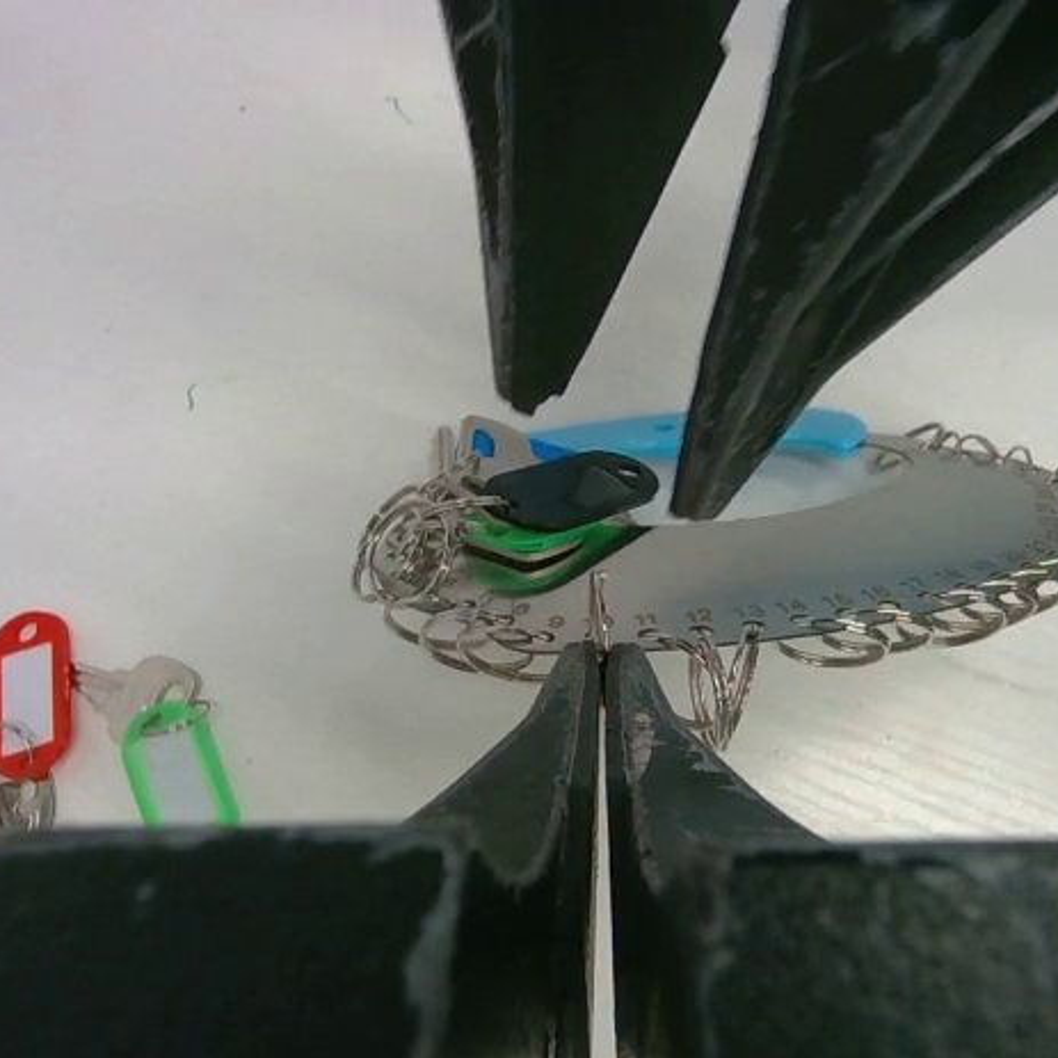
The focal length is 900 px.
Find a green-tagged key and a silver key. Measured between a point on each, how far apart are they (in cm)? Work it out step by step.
Green-tagged key: at (170, 752), depth ≈ 23.5 cm
Silver key: at (124, 695), depth ≈ 24.3 cm
Difference in the image plane ≈ 2.2 cm
Depth difference = 24.3 - 23.5 = 0.8 cm
Distance = √(difference in the image plane² + depth difference²) = √(2.2² + 0.8²) = 2.3 cm
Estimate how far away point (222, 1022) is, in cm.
2.9
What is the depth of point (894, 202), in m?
0.101
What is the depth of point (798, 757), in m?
0.237
